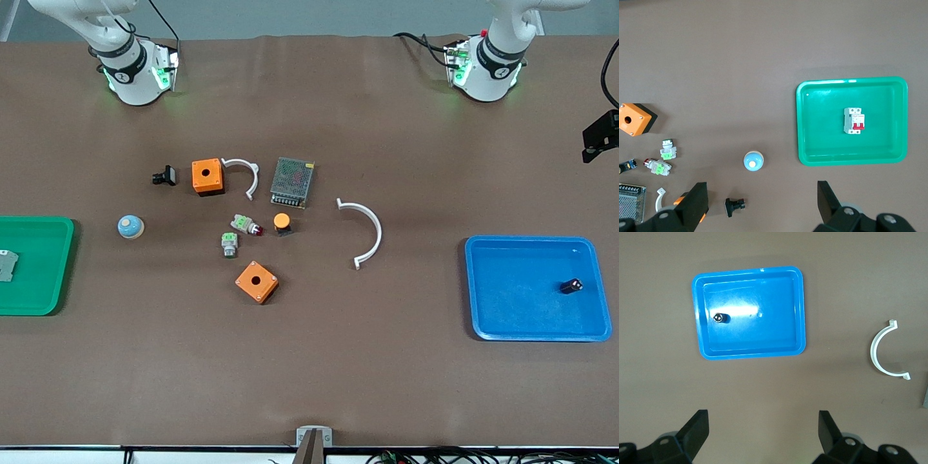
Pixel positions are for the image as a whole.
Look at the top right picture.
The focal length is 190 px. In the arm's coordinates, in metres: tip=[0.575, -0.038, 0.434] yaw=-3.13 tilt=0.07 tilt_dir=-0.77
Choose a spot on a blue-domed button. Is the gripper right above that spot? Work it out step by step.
Blue-domed button: pixel (753, 161)
Spot straight below the gripper: (776, 126)
Error right in the image ≈ -0.072 m
Error up in the image ≈ -0.104 m
Image right, in the arm's axes = (cos(yaw), sin(yaw)) = (cos(-3.13), sin(-3.13)) = (-1.000, -0.012)
Image up, in the arm's axes = (-sin(yaw), cos(yaw)) = (0.012, -1.000)
Move = error right × image right + error up × image up = -0.072 × (-1.000, -0.012) + (-0.104) × (0.012, -1.000) = (0.071, 0.105) m
New position = tip + move = (0.575, -0.038) + (0.071, 0.105) = (0.646, 0.067) m
Distance to move = √(0.071² + 0.105²) = 0.127 m
Lined up (within 0.02 m)? 0.127 ≥ 0.02, so no
